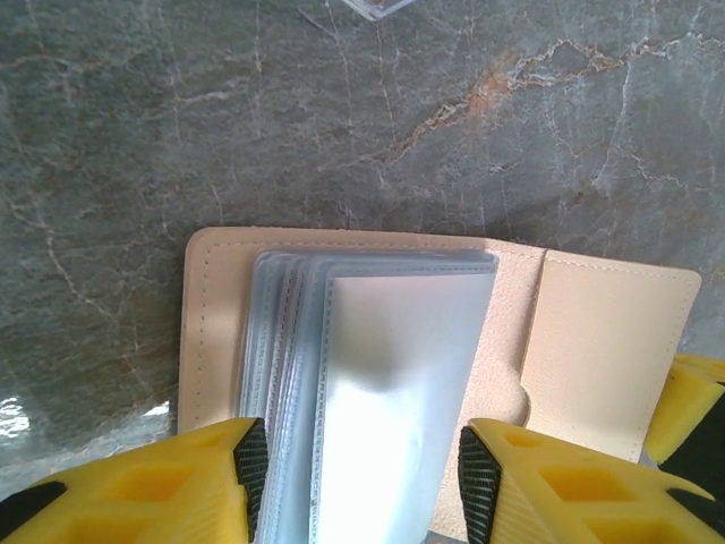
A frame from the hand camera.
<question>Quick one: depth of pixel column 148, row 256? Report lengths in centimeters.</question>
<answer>In this image, the depth of pixel column 148, row 256 is roughly 8.8 cm.</answer>
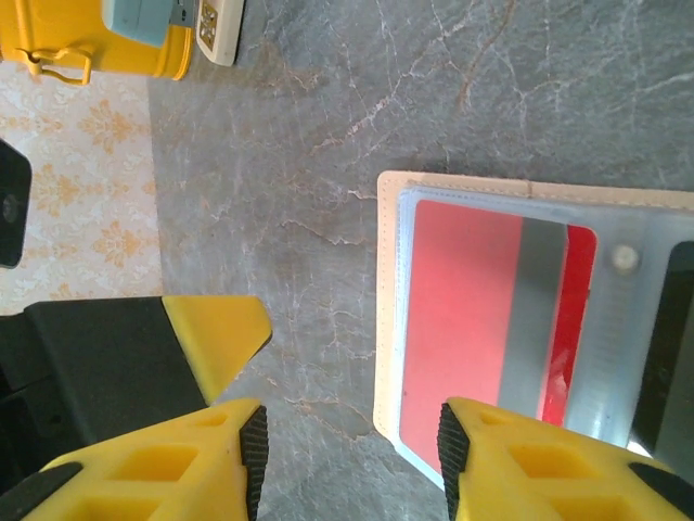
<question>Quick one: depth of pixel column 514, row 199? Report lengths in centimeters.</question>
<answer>In this image, the depth of pixel column 514, row 199 is roughly 10.6 cm.</answer>
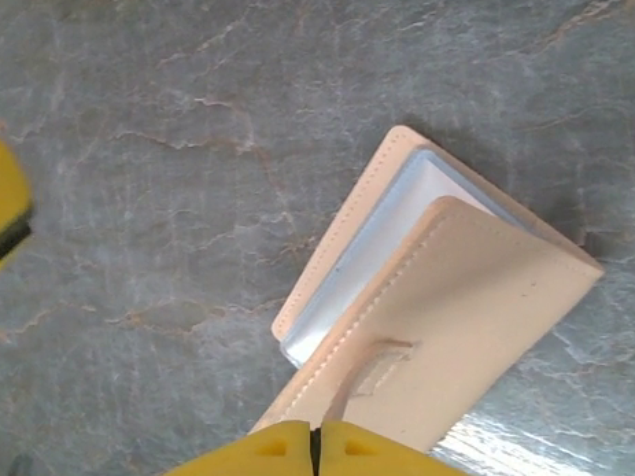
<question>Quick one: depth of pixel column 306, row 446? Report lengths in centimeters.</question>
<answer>In this image, the depth of pixel column 306, row 446 is roughly 7.9 cm.</answer>
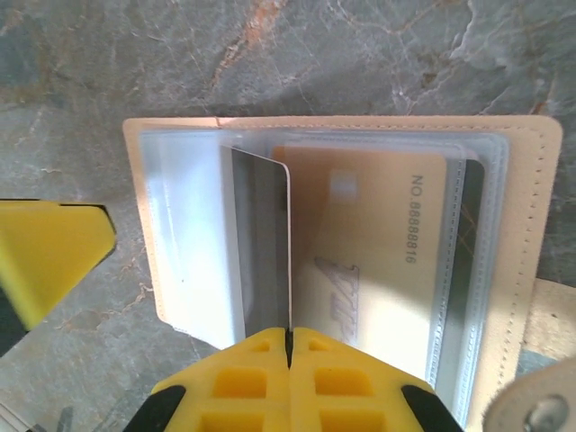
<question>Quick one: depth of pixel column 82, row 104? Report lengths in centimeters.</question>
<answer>In this image, the depth of pixel column 82, row 104 is roughly 17.9 cm.</answer>
